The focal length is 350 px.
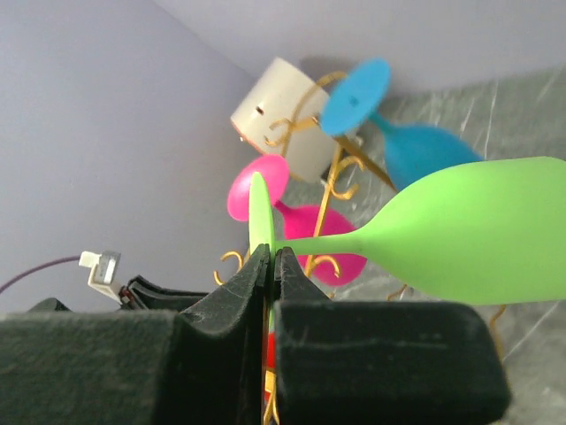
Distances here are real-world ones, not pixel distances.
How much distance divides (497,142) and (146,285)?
1.938 feet

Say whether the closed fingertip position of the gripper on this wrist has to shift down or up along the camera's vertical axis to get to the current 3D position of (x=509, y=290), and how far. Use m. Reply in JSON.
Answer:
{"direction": "down", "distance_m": 0.023}

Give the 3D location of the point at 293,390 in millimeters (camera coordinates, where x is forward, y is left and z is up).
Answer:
(30, 0, -16)

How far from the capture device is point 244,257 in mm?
987

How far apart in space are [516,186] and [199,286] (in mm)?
866

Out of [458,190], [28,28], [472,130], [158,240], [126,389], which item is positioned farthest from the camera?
[158,240]

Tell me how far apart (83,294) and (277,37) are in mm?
716

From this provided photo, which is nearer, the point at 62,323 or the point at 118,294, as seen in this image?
the point at 62,323

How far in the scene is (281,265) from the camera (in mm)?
116

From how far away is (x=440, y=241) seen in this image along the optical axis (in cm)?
16.4

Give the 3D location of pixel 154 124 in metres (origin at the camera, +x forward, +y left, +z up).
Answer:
(0.825, 0.323, 0.204)

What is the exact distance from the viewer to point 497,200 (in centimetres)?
16.6

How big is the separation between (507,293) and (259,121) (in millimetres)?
581

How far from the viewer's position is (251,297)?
8.7 centimetres

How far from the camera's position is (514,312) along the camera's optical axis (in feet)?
1.420

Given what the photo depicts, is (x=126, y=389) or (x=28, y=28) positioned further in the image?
(x=28, y=28)

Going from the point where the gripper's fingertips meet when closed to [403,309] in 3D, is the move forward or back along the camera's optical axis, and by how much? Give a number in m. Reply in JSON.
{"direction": "back", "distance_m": 0.115}

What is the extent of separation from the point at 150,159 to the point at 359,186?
49.4 cm

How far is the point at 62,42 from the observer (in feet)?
2.326

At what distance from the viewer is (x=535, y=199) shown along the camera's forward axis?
167mm

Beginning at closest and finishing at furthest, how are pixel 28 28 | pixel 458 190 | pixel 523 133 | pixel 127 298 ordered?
pixel 458 190 < pixel 127 298 < pixel 523 133 < pixel 28 28

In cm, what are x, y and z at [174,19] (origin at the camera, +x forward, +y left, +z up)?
(82.7, 27.6, 45.8)

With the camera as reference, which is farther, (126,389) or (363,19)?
(363,19)

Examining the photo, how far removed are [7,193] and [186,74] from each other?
462mm

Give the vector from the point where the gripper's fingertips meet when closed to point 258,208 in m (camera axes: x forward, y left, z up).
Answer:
(0.025, 0.012, 0.018)

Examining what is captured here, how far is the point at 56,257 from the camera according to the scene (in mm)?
742

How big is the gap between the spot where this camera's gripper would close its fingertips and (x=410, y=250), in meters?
0.065
